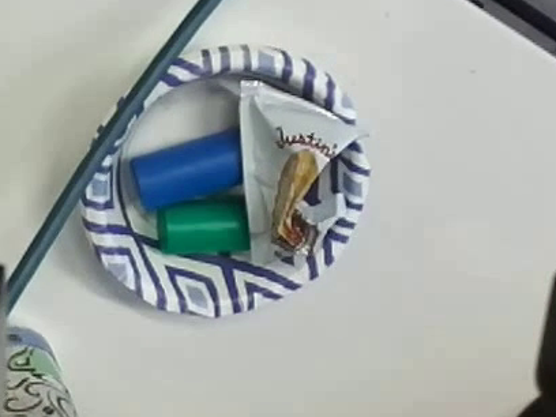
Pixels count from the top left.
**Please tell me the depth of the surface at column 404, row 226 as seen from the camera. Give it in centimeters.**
60.0 cm.

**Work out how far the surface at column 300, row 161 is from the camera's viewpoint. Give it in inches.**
19.6 in.

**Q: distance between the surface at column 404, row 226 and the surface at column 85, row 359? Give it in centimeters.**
19.9 cm.

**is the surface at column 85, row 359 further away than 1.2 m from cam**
No.

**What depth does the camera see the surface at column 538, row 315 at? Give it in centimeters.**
65.7 cm.

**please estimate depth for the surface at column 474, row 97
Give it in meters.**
0.575 m.

